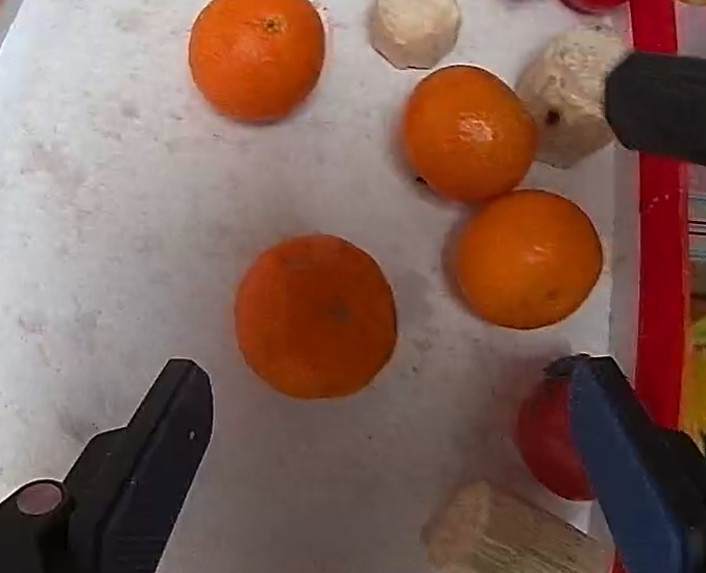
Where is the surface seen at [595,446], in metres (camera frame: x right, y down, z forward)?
(0.040, 0.028, 0.101)

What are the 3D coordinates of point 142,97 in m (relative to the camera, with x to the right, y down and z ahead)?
(-0.059, -0.051, 0.165)

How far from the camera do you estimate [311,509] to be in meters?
0.149

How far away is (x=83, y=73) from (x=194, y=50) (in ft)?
0.136

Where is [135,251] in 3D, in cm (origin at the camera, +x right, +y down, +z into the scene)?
(-5.5, -0.8, 15.6)

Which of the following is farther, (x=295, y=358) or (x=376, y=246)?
(x=376, y=246)

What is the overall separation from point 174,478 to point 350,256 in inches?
2.36

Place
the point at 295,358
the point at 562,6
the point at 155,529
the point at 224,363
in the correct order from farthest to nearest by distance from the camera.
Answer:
the point at 562,6, the point at 224,363, the point at 295,358, the point at 155,529

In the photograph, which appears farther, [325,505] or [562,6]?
[562,6]

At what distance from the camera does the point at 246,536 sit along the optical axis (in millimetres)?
145

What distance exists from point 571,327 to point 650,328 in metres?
0.022

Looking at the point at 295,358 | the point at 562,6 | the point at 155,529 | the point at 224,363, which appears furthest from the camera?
the point at 562,6

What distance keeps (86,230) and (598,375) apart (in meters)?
0.125

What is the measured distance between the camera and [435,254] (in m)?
0.168

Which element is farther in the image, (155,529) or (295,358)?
(295,358)

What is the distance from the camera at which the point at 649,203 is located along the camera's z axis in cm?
16.9

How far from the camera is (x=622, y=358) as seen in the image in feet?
0.541

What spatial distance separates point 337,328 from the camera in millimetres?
131

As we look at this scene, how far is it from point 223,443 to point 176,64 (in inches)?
4.06

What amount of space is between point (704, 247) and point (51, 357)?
7.64 inches

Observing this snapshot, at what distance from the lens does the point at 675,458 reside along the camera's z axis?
0.083 metres

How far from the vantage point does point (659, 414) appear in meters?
0.147

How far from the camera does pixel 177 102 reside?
0.545ft
